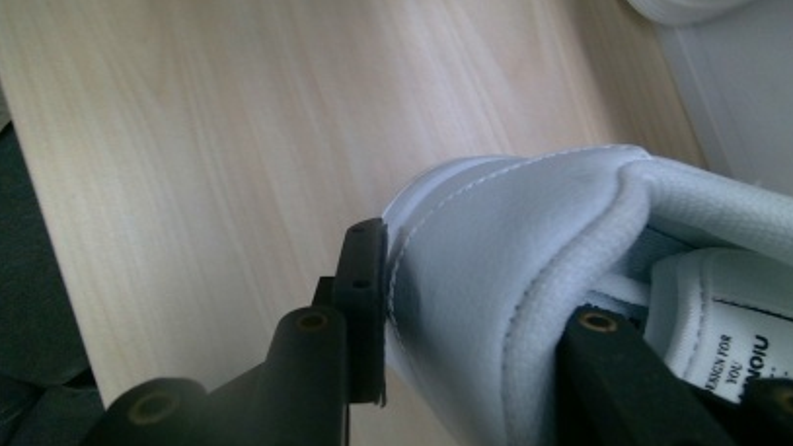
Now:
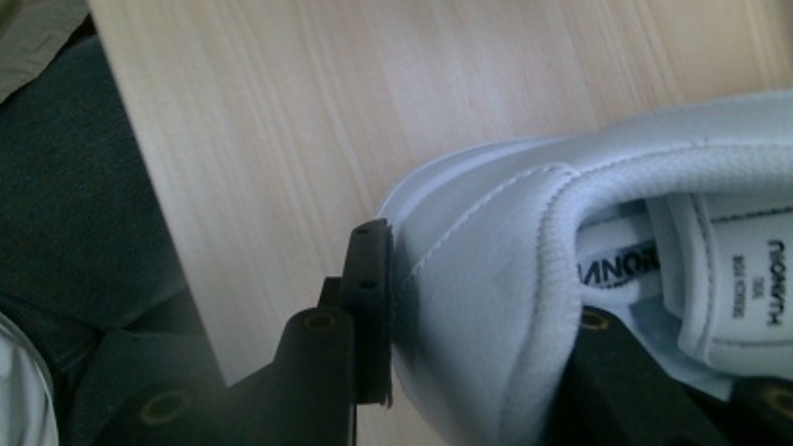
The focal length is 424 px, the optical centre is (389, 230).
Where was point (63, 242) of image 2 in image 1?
out of view
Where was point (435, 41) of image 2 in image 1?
[303, 124]
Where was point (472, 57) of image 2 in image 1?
[336, 136]
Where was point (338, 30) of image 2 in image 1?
[218, 117]
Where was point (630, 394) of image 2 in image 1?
on the gripper
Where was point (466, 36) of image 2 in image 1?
[330, 118]
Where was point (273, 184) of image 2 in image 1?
[163, 252]
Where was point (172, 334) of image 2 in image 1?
hidden
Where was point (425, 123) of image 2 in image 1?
[297, 194]
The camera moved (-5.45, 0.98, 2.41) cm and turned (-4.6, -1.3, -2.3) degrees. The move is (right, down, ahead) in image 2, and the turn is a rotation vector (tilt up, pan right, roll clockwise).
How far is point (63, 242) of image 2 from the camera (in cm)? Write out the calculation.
Match in image 1: out of view, so can't triangulate
Depth ≈ 30.2 cm
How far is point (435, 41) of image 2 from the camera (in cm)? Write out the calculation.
Match in image 1: (303, 124)
Lens distortion: small
With the camera's turn undone = (303, 124) rotated by (4.6, 1.3, 2.3) degrees = (316, 84)
Disparity in x = 316 − 435 = -119 px
Pixels from centre = 316 − 389 = -73 px
Depth = (focal length × move right − pixels from centre × move ahead) ÷ disparity = (424 × (-5.45) − (-73) × 2.41) ÷ (-119) = (-2310.8 − (-175.93)) ÷ (-119) = -2134.87 ÷ (-119) = 17.9 cm
